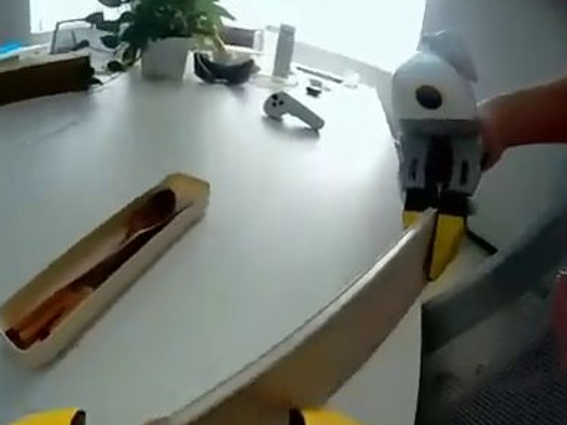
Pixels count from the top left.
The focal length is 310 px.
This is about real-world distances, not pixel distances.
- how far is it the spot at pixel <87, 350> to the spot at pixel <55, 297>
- 1.9 in.
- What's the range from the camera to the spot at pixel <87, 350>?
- 6.4 in.
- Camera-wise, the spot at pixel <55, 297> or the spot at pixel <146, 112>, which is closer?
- The spot at pixel <55, 297>.
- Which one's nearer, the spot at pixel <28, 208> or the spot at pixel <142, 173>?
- The spot at pixel <28, 208>.
